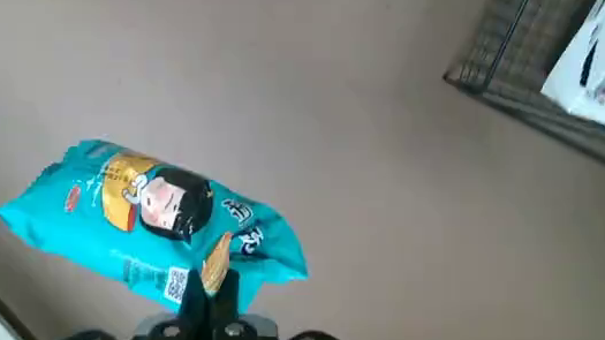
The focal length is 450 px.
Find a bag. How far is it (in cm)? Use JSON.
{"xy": [137, 219], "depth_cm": 14.9}
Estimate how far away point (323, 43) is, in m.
0.381
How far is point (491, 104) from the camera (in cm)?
38.6
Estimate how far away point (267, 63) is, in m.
0.391
